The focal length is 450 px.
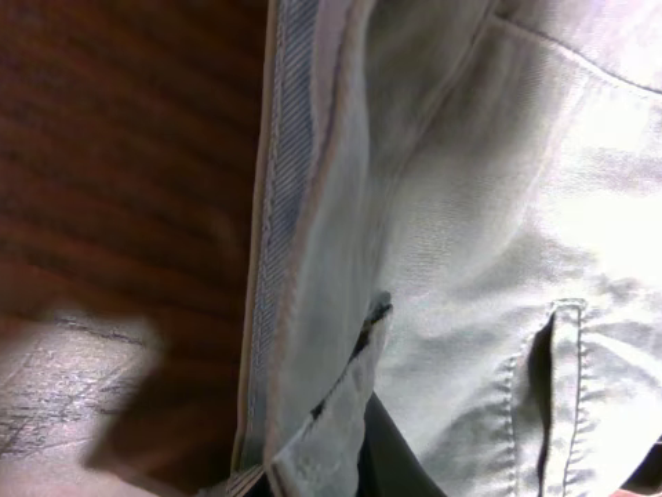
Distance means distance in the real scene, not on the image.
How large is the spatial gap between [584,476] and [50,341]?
0.524ft

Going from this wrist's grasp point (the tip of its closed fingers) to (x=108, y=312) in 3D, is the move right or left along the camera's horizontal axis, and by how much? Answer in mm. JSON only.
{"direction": "left", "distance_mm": 43}

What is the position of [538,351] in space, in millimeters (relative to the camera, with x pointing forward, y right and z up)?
(131, 62, -31)

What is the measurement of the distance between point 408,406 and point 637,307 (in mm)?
86

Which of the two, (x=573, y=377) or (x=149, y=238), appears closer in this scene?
(x=149, y=238)

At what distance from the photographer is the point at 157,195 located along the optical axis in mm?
80

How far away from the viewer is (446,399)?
12.3cm

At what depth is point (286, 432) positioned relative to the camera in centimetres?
7.1

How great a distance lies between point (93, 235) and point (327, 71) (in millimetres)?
49

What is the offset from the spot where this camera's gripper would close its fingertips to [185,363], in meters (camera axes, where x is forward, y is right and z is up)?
(0.001, -0.033, 0.009)

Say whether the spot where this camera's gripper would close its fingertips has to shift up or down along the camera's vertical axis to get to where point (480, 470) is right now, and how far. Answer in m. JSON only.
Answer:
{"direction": "down", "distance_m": 0.032}

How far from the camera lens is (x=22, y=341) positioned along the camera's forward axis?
0.258 feet

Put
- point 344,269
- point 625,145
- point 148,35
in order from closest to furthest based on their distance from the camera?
point 148,35
point 344,269
point 625,145

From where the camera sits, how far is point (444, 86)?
96 millimetres

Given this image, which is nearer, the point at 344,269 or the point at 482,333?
the point at 344,269

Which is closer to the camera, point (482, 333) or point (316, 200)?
point (316, 200)

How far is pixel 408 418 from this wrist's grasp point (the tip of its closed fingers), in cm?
3.4

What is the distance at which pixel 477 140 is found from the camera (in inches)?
3.91

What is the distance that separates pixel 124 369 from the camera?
90 millimetres

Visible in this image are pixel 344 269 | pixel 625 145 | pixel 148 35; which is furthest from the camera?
pixel 625 145

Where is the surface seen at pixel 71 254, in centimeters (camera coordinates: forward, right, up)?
(7.7, -4.4, -0.1)

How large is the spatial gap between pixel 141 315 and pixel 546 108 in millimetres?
99

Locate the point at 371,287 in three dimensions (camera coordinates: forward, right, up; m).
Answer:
(0.100, 0.009, -0.009)

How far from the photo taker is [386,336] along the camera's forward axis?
0.11 meters

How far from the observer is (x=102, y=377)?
0.09 m

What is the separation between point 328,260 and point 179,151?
0.108 ft
